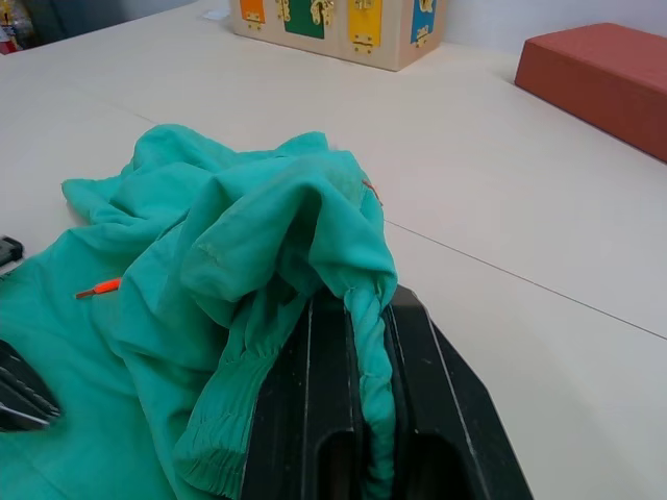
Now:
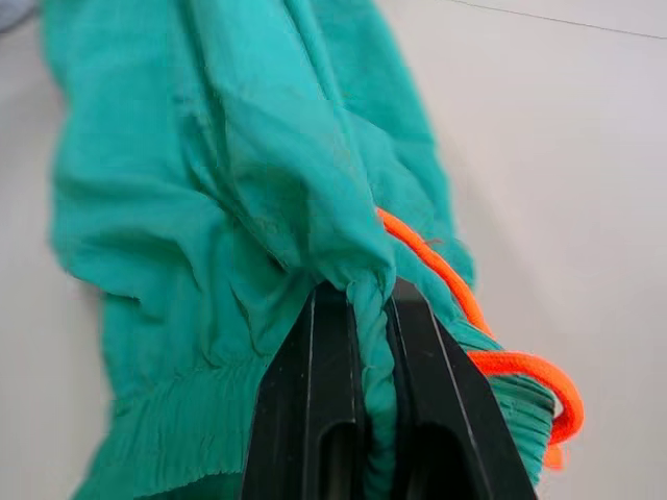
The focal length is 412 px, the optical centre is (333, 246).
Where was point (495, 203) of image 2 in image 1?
out of view
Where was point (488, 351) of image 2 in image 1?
out of view
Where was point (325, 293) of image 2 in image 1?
on the gripper
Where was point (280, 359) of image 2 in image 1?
on the gripper
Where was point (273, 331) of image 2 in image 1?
moved
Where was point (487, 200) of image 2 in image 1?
out of view
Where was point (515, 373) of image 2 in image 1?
out of view
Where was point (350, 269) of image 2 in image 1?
moved
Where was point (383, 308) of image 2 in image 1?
on the gripper
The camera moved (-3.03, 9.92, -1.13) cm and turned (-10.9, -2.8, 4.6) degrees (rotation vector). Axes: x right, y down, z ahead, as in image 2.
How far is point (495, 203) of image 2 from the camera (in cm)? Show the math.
Same point in image 1: out of view, so can't triangulate
Estimated depth: about 17.8 cm
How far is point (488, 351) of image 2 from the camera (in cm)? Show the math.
Same point in image 1: out of view, so can't triangulate
Estimated depth: about 8.4 cm
